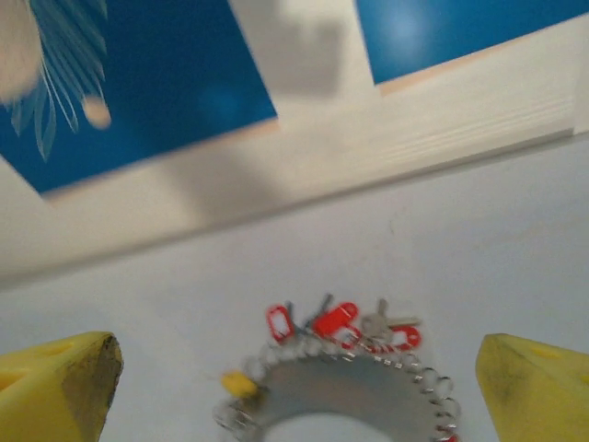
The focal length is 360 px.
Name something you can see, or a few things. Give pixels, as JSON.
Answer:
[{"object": "keyring", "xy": [354, 391]}]

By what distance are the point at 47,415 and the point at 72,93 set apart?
51.0 centimetres

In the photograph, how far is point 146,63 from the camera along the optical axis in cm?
43.8

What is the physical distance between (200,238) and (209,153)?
133 mm

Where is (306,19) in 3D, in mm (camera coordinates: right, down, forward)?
(15, -220, 393)

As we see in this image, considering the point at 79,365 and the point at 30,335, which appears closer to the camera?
the point at 79,365

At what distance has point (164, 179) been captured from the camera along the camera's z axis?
0.542 metres

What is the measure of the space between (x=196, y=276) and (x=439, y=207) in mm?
321

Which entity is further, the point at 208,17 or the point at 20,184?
the point at 20,184

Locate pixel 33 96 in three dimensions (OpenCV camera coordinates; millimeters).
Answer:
(-344, -166, 476)

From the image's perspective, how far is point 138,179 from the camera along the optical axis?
0.546 meters

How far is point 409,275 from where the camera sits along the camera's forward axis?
1.190ft

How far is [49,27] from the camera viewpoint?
1.381 feet

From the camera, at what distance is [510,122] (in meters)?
0.443

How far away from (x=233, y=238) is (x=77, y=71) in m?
0.291

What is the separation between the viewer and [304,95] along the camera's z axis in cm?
44.6

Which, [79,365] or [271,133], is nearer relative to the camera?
[79,365]

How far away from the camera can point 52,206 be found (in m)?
0.595
